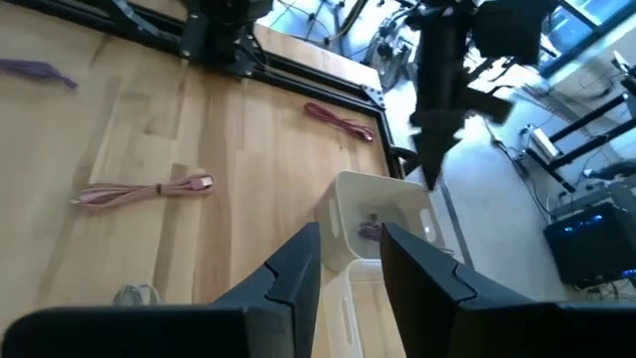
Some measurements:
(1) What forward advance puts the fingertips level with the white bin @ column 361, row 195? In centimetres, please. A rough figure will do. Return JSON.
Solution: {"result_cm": 41}
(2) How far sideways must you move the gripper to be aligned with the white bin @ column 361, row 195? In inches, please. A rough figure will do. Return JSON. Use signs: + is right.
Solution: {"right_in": 2}
